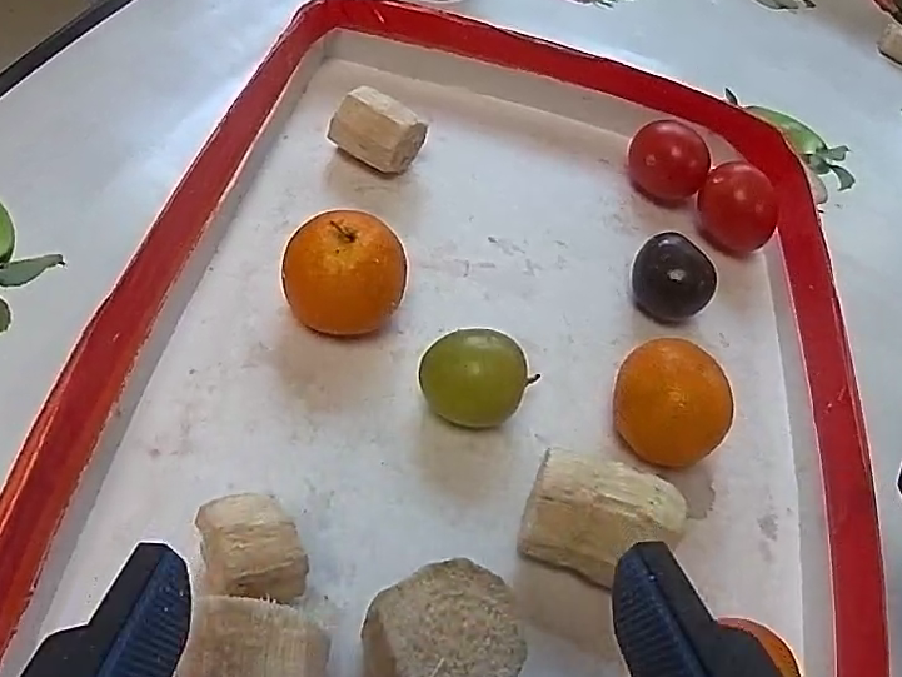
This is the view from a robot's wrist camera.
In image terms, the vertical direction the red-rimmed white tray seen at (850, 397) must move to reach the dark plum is up.
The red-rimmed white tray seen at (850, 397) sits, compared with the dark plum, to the right in the photo.
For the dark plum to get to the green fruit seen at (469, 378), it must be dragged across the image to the left.
